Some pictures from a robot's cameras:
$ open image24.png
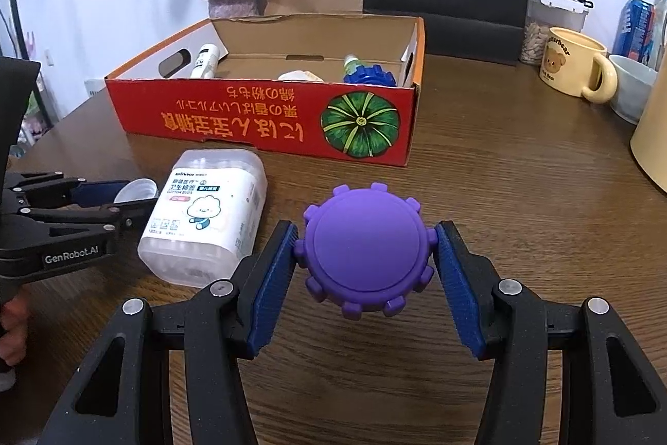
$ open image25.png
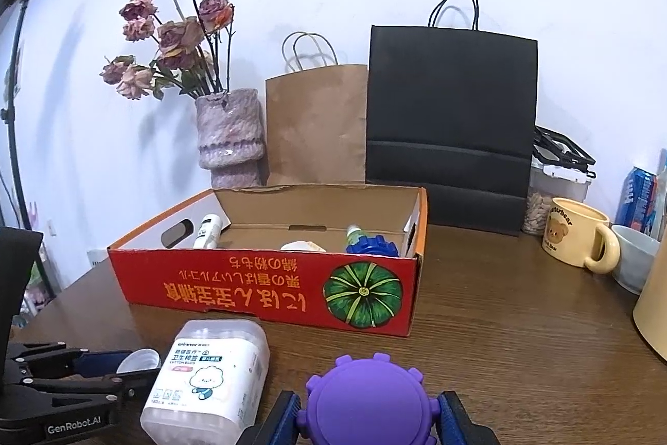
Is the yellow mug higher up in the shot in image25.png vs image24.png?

no

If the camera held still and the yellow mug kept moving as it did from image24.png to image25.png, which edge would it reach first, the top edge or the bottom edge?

the bottom edge

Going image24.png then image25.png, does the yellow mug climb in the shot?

no

